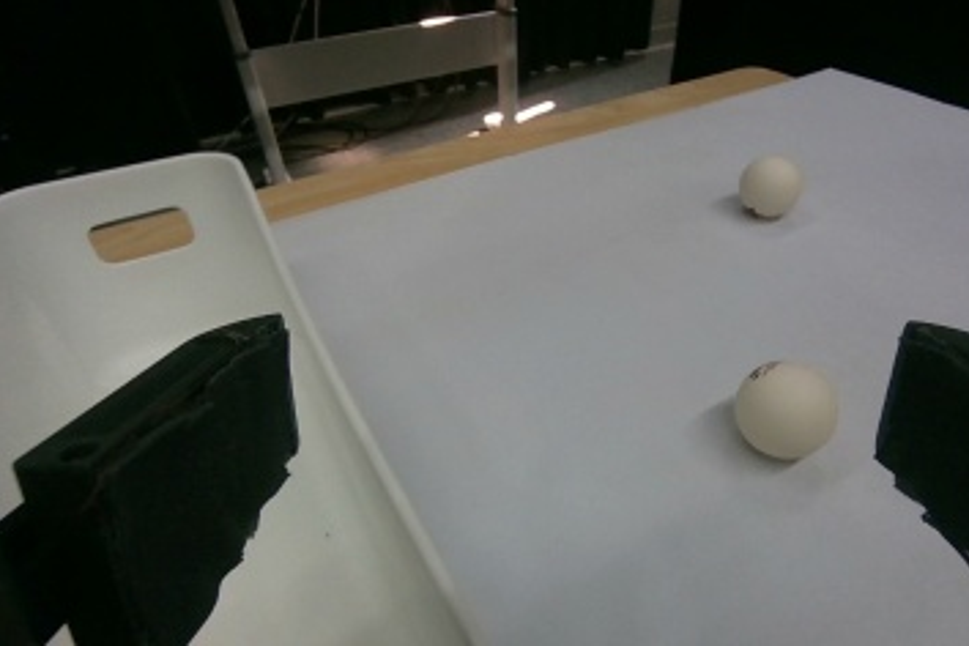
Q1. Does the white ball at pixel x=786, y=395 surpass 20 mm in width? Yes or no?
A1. yes

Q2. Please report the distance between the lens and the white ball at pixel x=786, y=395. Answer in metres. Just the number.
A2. 0.234

